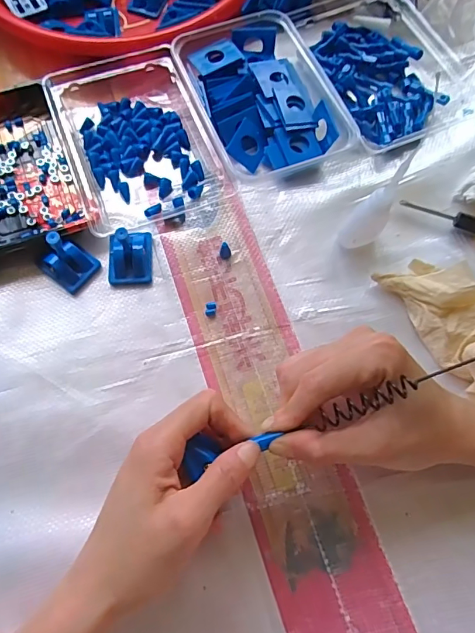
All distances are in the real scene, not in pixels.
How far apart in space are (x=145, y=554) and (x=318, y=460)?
0.340 ft

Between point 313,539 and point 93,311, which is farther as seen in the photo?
point 93,311

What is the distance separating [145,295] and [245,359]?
0.094 meters

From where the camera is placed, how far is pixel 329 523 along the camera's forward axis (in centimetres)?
30.5

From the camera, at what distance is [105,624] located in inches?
8.76

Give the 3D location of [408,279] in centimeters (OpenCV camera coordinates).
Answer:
(12.8, -2.8, 35.3)

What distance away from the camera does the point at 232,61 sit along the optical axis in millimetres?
404

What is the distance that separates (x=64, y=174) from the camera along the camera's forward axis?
38.7cm

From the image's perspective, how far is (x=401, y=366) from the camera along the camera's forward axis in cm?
25.9

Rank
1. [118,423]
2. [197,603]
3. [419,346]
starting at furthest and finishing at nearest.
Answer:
[419,346] > [118,423] > [197,603]

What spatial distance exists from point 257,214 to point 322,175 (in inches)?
2.83

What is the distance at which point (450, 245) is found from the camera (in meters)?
0.382

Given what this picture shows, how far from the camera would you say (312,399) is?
26.0cm

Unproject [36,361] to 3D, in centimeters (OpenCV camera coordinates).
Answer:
(-14.8, 3.3, 32.8)

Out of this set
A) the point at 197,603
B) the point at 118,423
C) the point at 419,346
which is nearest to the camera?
the point at 197,603

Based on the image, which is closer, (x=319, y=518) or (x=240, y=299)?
(x=319, y=518)

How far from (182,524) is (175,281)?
0.186 meters

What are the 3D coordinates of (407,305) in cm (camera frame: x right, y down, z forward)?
(12.8, -0.9, 35.6)

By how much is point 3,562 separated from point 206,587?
12.9cm

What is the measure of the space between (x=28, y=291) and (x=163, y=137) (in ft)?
0.583

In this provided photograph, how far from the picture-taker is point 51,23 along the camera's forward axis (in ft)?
1.449

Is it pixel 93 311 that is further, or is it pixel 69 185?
pixel 69 185

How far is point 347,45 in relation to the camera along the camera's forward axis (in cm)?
43.5
